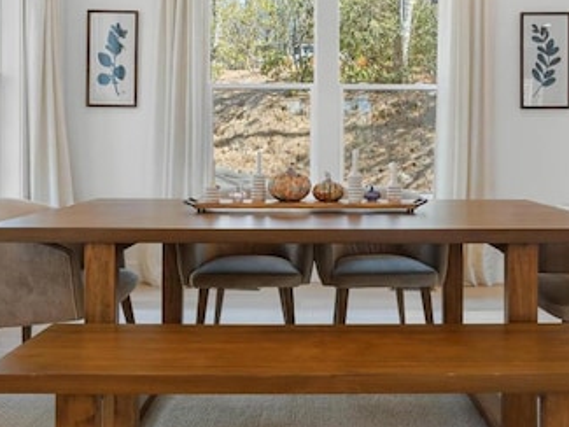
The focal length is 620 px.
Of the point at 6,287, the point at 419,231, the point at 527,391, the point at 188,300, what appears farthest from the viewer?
the point at 188,300

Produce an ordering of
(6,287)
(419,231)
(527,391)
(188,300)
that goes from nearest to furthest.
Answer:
(527,391), (419,231), (6,287), (188,300)

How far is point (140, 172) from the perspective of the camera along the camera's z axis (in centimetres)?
455

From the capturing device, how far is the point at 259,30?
4533mm

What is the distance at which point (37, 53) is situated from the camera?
4068 mm

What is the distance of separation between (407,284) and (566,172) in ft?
7.86

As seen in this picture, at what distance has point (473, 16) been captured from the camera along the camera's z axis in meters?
4.21

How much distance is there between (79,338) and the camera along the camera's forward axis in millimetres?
1734

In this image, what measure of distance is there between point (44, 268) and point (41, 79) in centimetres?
221

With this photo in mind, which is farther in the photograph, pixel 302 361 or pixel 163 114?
pixel 163 114

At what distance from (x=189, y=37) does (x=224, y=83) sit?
433 mm

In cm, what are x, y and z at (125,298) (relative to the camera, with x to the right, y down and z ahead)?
(-66, 35, 270)

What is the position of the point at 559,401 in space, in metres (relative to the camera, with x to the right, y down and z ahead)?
(0.65, 0.44, 1.48)

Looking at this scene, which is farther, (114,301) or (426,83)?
(426,83)

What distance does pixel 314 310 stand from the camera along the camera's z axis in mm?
3836

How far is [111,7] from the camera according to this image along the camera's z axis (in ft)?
14.6

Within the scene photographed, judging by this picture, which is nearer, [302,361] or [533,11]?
[302,361]

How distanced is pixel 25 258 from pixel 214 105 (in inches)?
99.7

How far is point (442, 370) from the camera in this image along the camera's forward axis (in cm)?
144

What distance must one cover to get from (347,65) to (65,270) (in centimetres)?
284

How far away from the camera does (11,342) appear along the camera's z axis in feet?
11.0

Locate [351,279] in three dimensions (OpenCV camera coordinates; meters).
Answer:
(0.29, 0.28, 2.73)

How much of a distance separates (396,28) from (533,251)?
3.02m
